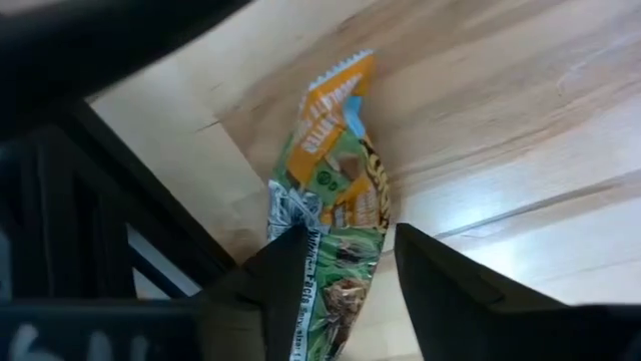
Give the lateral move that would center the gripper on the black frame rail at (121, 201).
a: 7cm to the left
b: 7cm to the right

a

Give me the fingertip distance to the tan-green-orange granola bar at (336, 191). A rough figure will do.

3cm.

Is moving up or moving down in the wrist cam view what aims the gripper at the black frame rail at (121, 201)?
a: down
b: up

b

